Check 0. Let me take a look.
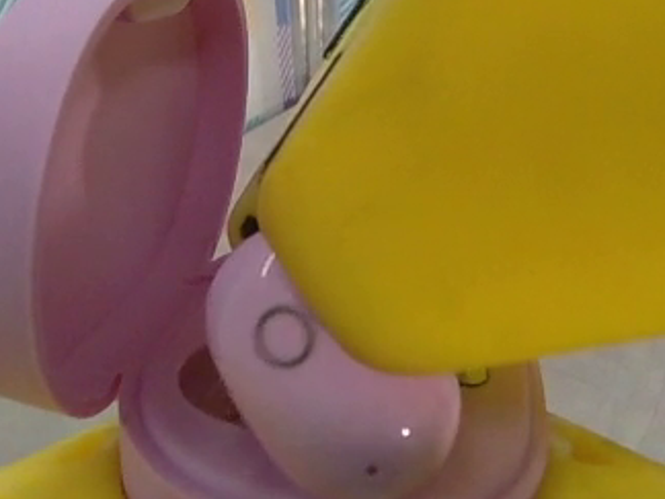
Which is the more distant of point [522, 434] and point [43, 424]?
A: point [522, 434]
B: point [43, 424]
B
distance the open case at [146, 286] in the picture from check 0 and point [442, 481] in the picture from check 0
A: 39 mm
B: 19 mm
A
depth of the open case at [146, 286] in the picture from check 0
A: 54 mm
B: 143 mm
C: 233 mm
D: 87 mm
D
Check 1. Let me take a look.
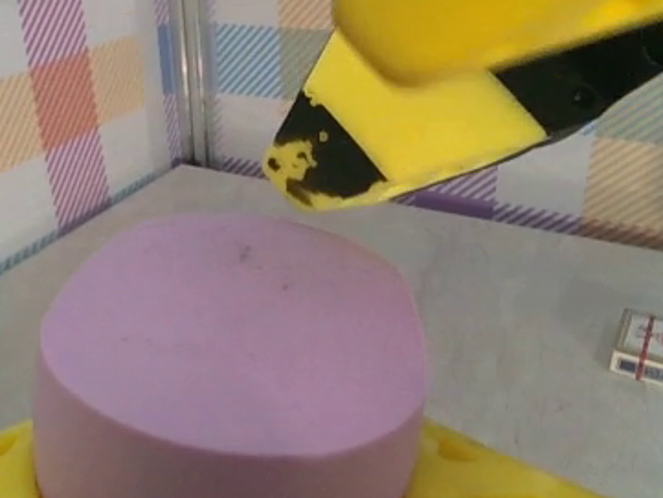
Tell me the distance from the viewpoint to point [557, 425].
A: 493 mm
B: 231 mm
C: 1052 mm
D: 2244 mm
A
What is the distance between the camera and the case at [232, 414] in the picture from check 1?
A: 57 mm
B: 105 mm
A
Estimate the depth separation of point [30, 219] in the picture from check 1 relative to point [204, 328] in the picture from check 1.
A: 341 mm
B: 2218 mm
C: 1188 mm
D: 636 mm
D
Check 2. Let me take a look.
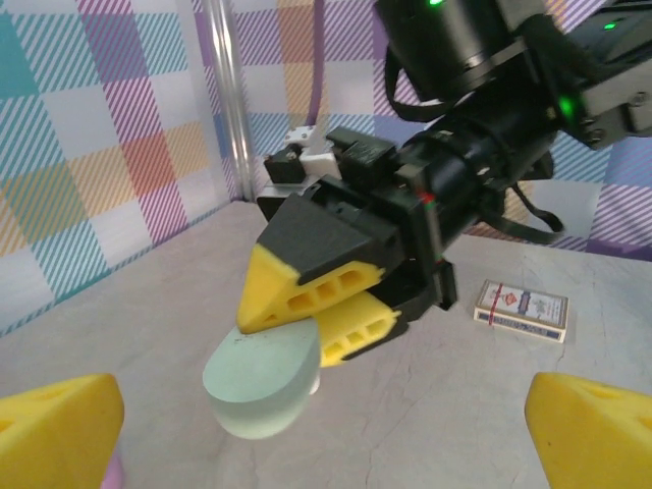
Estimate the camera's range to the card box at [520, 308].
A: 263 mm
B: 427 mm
B
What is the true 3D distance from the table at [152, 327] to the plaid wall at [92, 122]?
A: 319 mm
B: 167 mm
A
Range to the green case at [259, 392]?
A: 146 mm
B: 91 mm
A
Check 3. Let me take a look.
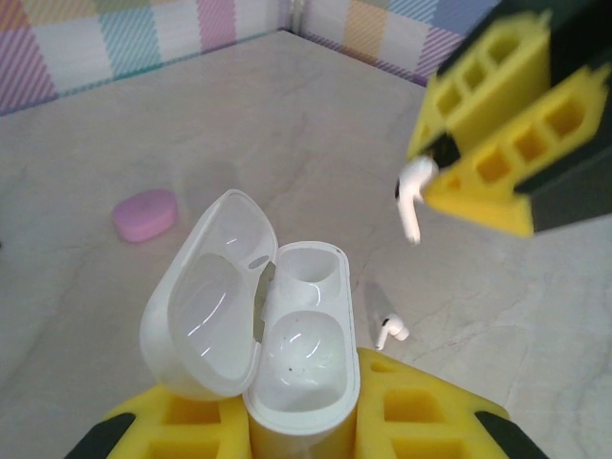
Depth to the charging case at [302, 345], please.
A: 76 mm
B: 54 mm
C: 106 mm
A
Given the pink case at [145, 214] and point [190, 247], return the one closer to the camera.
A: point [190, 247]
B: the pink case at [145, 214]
A
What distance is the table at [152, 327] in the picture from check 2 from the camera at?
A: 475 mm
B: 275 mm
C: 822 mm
A
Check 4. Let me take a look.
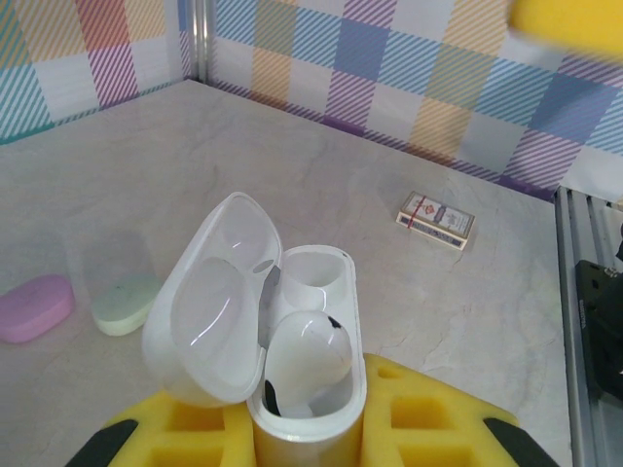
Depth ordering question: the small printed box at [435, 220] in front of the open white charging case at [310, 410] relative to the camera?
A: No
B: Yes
A
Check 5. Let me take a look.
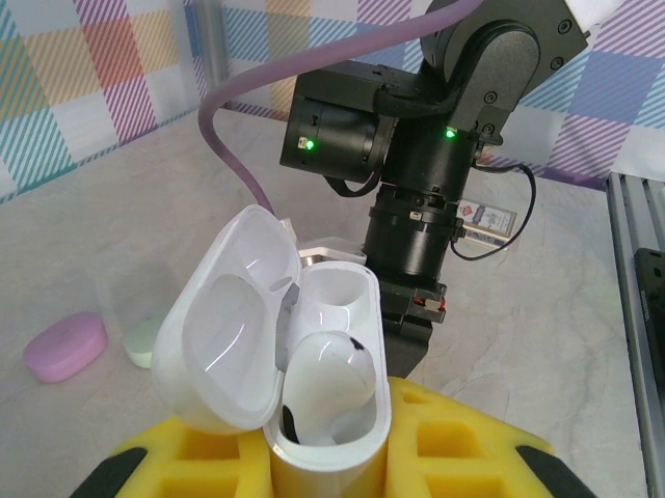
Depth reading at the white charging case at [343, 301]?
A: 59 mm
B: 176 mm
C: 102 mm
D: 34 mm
C
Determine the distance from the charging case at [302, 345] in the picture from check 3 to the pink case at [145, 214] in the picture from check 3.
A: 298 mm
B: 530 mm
A
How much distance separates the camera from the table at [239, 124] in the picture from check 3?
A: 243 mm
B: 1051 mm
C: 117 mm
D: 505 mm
D
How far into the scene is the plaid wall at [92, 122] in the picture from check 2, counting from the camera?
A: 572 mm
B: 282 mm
A
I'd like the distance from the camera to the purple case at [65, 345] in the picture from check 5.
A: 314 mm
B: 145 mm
A
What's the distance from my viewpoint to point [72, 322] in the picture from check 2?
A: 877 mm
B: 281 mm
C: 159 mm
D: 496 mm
D
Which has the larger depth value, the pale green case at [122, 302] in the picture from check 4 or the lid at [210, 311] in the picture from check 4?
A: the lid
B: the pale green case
B
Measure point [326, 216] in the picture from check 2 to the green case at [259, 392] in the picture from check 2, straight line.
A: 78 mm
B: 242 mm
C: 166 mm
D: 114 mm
A
